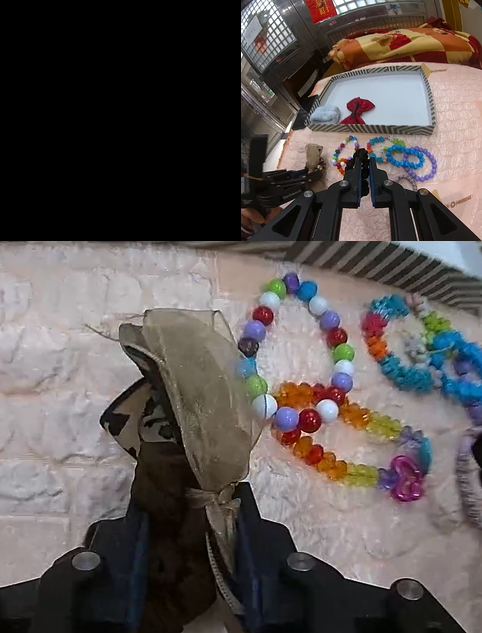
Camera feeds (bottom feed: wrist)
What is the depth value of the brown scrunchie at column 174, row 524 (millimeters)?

~104 mm

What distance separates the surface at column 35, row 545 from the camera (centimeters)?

~11.1 cm

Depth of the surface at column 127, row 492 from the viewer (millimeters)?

~126 mm

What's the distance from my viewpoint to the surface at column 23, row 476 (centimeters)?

~11.4 cm

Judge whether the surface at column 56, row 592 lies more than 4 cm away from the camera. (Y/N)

Y

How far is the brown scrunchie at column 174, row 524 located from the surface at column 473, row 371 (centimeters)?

~20.9 cm

